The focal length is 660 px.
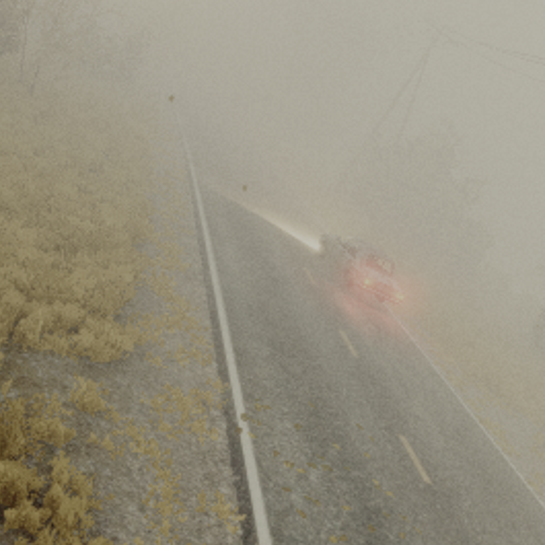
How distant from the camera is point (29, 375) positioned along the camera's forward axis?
28.0ft

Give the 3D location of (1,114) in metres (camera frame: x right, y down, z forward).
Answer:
(-8.09, -4.62, 19.50)

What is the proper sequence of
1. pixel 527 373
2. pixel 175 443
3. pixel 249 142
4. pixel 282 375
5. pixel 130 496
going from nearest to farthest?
1. pixel 130 496
2. pixel 175 443
3. pixel 282 375
4. pixel 527 373
5. pixel 249 142

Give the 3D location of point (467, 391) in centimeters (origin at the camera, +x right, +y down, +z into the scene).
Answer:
(554, 357, 1978)

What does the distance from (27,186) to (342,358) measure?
8196 millimetres

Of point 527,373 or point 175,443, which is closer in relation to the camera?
point 175,443

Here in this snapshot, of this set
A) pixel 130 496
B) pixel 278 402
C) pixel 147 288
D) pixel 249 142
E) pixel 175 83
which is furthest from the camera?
pixel 175 83

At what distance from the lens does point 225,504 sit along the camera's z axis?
810cm

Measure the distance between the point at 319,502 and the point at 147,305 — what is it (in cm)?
569

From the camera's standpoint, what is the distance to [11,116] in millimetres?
20378

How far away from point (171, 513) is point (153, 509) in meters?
0.25

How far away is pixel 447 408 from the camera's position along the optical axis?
16.4 meters

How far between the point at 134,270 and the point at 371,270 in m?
10.7

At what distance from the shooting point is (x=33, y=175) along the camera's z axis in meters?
16.0

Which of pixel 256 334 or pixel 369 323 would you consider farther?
pixel 369 323

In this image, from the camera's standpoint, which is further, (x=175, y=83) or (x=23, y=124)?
(x=175, y=83)

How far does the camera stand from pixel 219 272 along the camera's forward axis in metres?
17.0

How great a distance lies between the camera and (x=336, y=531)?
8.56 meters

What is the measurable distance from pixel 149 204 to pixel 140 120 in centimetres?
1609

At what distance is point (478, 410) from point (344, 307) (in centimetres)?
467

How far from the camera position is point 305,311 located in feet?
57.3

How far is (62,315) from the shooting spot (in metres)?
10.1

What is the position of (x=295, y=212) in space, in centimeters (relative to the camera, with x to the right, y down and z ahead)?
(86, -259, 3223)
